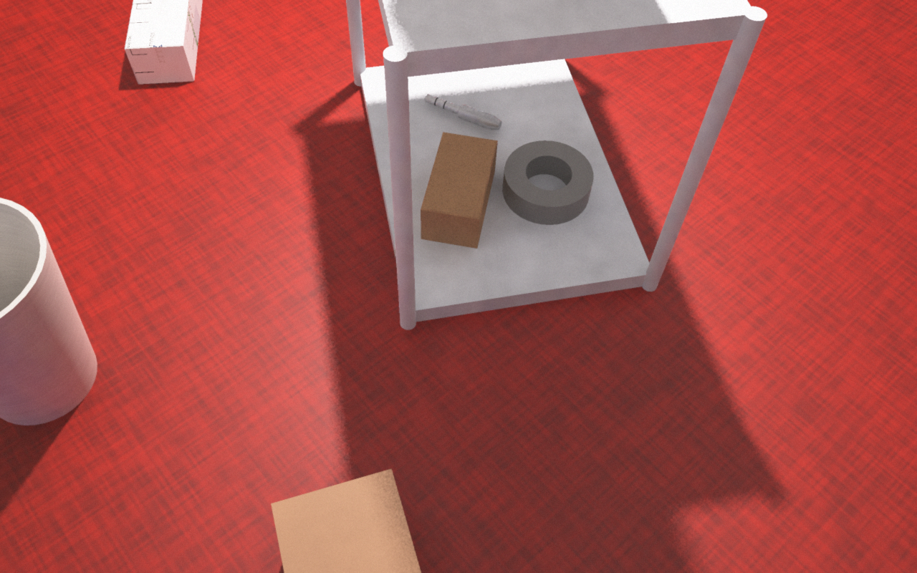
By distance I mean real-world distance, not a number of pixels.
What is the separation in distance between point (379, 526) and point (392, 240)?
224 mm

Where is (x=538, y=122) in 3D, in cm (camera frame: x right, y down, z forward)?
(6.0, -12.4, 60.4)

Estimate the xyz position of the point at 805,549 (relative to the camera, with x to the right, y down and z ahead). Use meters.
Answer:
(0.191, 0.144, 0.440)

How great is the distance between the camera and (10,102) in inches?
24.43

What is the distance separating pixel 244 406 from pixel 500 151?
25.6 cm

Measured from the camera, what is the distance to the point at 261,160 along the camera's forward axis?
0.593 m

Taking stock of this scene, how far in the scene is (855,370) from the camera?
505 millimetres

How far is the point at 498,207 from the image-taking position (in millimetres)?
556

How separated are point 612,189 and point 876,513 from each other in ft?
0.858

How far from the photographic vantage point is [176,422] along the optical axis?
0.472m

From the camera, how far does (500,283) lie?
51.9 centimetres

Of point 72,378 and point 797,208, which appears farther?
point 797,208

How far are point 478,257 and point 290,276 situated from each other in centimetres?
12.6

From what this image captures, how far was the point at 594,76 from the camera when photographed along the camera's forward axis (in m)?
0.655

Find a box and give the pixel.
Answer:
(458, 190)

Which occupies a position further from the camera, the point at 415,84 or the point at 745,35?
the point at 415,84

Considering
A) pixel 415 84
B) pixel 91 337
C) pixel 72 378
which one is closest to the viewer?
pixel 72 378

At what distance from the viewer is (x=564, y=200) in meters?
0.535
